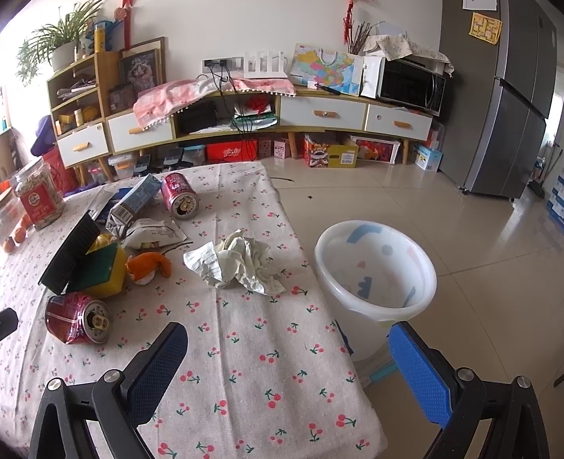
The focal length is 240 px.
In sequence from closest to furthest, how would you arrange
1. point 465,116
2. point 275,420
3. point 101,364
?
point 275,420 < point 101,364 < point 465,116

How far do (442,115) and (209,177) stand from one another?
5.304 ft

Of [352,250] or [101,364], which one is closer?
[101,364]

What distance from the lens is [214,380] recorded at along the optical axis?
17.8cm

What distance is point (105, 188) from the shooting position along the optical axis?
455 millimetres

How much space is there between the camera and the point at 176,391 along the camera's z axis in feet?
0.544

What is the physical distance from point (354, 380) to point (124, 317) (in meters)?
0.254

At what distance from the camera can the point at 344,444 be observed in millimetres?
134

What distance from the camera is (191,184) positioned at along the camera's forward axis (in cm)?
44.8

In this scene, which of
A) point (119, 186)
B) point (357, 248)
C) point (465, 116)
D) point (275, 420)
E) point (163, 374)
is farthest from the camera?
point (465, 116)

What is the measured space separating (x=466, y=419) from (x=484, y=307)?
86.8 cm

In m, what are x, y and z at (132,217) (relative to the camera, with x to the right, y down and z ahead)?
(-0.227, -0.024, 0.321)

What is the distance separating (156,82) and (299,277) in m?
1.447

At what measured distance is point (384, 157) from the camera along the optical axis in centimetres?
139.8

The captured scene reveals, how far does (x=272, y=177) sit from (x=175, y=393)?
1.068 metres

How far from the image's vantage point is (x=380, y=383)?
43.9 cm

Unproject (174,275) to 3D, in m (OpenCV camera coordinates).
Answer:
(-0.132, 0.054, 0.275)

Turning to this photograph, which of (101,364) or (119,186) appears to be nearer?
(101,364)

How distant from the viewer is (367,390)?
430 millimetres

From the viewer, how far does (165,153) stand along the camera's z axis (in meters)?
1.172

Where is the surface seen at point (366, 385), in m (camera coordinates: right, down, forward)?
(0.146, 0.267, 0.339)

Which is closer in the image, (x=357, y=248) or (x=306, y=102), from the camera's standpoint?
(x=357, y=248)

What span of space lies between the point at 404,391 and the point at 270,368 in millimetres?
446
